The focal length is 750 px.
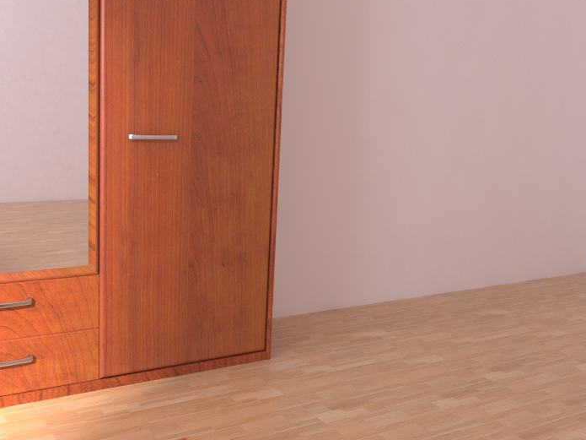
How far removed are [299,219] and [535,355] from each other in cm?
123

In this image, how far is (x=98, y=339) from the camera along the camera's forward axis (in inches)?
104

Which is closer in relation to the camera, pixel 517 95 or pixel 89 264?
pixel 89 264

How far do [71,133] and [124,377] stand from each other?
900 mm

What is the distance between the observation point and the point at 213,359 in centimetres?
293

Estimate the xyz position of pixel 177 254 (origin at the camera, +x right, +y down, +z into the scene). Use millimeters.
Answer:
(-425, 127, 2753)

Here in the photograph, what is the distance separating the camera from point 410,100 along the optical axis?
3832 millimetres

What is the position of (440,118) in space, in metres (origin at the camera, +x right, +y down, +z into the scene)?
(0.78, -0.54, 3.97)

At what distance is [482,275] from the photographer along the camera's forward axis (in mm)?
4366

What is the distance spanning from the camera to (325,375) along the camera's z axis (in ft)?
9.58

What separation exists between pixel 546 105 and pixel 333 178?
62.0 inches

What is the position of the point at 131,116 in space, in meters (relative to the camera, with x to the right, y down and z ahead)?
(-0.55, -0.35, 2.57)

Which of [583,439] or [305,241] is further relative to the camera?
[305,241]

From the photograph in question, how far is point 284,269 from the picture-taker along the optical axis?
3.59 metres

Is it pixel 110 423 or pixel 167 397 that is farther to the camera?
pixel 167 397

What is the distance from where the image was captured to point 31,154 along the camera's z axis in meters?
2.40

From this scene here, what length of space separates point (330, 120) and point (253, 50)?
0.89 m

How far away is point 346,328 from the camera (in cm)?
350

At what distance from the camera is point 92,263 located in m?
2.58

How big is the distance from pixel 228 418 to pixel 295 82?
63.5 inches

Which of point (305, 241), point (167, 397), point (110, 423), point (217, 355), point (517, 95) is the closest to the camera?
point (110, 423)

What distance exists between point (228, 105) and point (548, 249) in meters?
2.70

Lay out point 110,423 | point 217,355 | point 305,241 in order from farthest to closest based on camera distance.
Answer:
1. point 305,241
2. point 217,355
3. point 110,423
